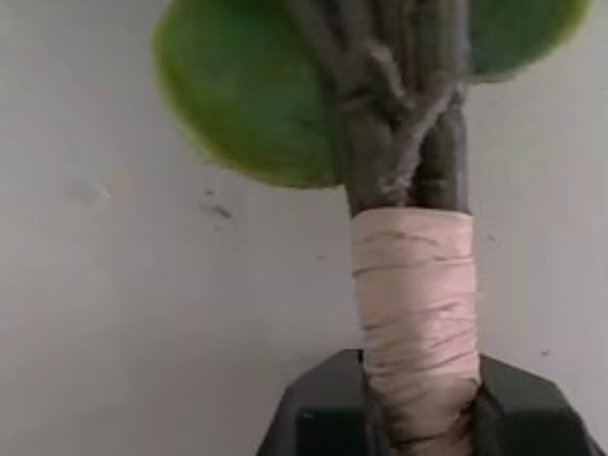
How far off is the spot at pixel (257, 60) from whoever took this picture? Answer in a sentence. Answer: In camera coordinates, the spot at pixel (257, 60) has a depth of 10.3 cm.
How long would a straight line from the spot at pixel (359, 141) to the spot at pixel (400, 314) be? Answer in a sentence. Answer: The spot at pixel (400, 314) lies at a distance from the spot at pixel (359, 141) of about 1.6 cm.
Given 20 cm, is the spot at pixel (281, 131) nearer the camera than that? Return a boolean. Answer: True
Find the depth of the spot at pixel (366, 198). Answer in a sentence. Answer: From the lens, the spot at pixel (366, 198) is about 8.7 cm away.
The spot at pixel (241, 46) — depth? Answer in a sentence. Answer: The range from the camera to the spot at pixel (241, 46) is 10.3 cm.
Distance to the spot at pixel (43, 355) exceeds distance to the spot at pixel (400, 314) by how much? Answer in a sentence. Answer: Relative to the camera, the spot at pixel (43, 355) is deeper than the spot at pixel (400, 314) by 2.2 cm.
how far between the spot at pixel (43, 355) and the spot at pixel (281, 131)
Answer in a sentence. Answer: Measured in 3D, the distance from the spot at pixel (43, 355) to the spot at pixel (281, 131) is 3.7 cm.
